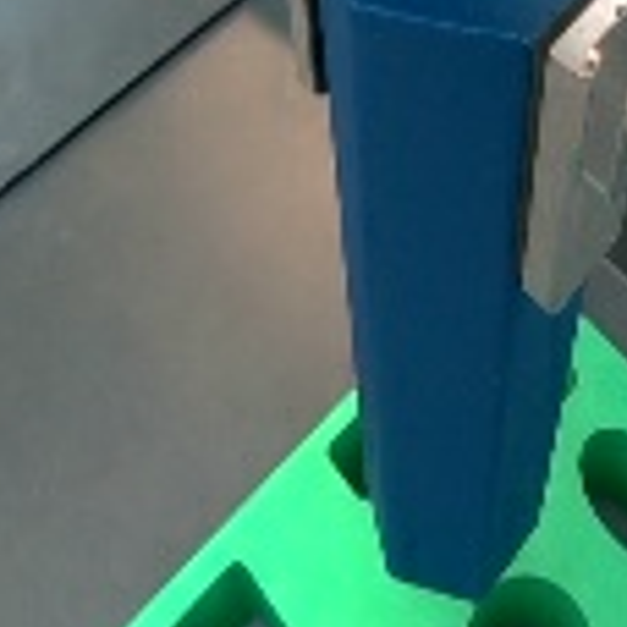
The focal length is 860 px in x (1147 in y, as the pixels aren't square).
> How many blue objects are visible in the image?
One blue object
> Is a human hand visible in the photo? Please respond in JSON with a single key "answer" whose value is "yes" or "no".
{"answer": "no"}
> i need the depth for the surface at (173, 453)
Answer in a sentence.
The surface at (173, 453) lies at roughly 17.3 inches from the camera.
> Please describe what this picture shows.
A gripper holds a long, blue, faceted object above a bright green board with several holes, with a grey surface in the background.
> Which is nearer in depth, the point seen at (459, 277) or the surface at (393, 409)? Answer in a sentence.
Comparing how far the point seen at (459, 277) and the surface at (393, 409) are from the camera, the nearer is the point seen at (459, 277).
